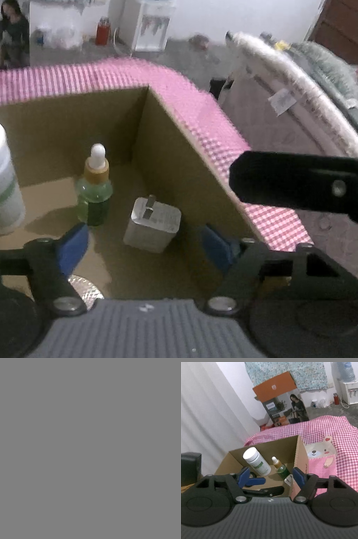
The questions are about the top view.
Operator: Can you estimate how wide the charger at (153, 229) actually is? Answer in a sentence.
Robot: That'd be about 43 millimetres.
Operator: I'd like the distance from the camera to the cardboard box at (59, 124). Tell me briefly.
Robot: Depth: 232 millimetres.
Operator: Can you estimate how far the charger at (153, 229) is from the cardboard box at (59, 124)? Tell me briefly.
Robot: About 128 millimetres, straight-line.
